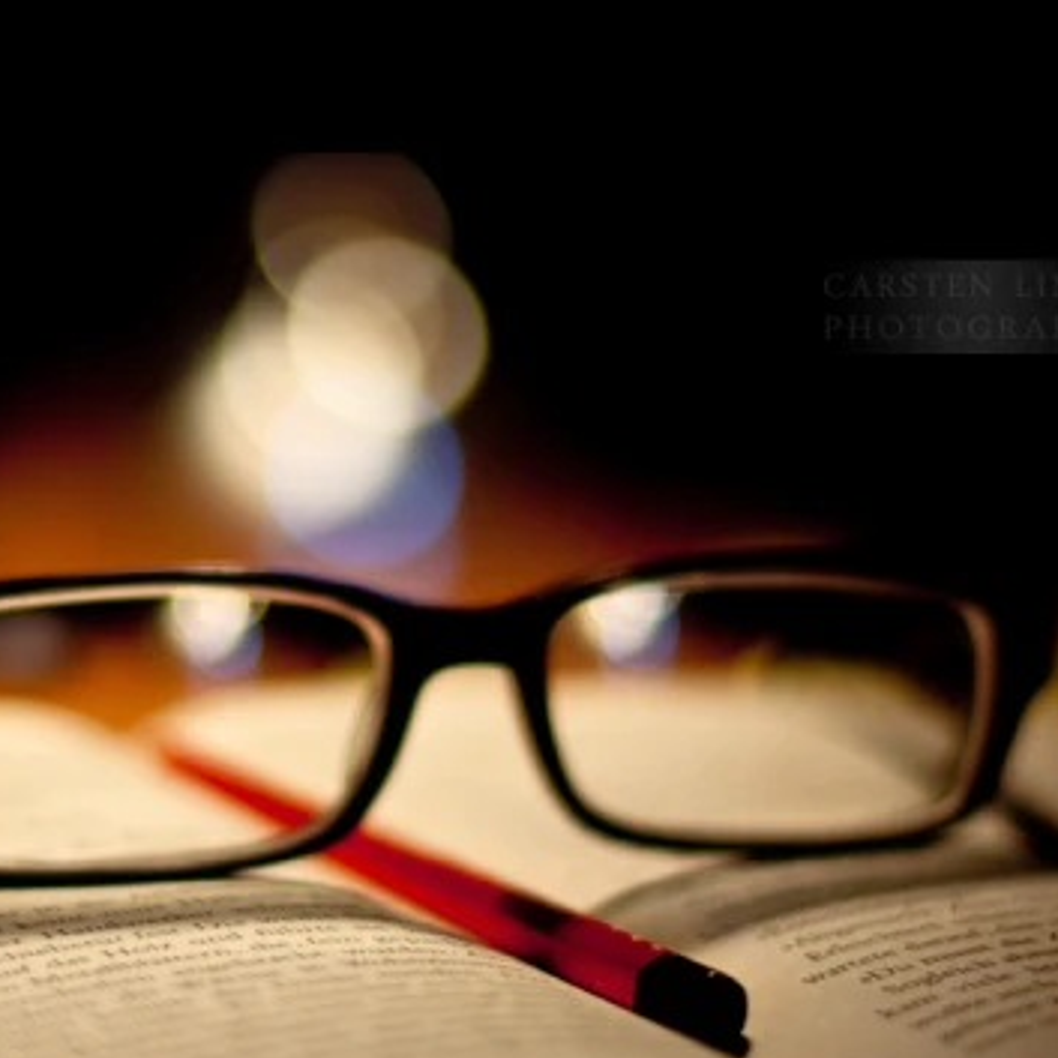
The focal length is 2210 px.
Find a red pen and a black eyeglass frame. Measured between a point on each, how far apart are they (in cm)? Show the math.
Red pen: pixel (517, 918), depth: about 21.6 cm
Black eyeglass frame: pixel (406, 642), depth: about 24.8 cm
Difference across the image: about 3.0 cm
Depth difference = 24.8 - 21.6 = 3.2 cm
Straight-line distance = sqrt(difference across the image^2 + depth difference^2) = sqrt(3.0^2 + 3.2^2) = 4.4 cm
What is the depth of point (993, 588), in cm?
26.6
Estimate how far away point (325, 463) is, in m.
0.365
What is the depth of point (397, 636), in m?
0.248
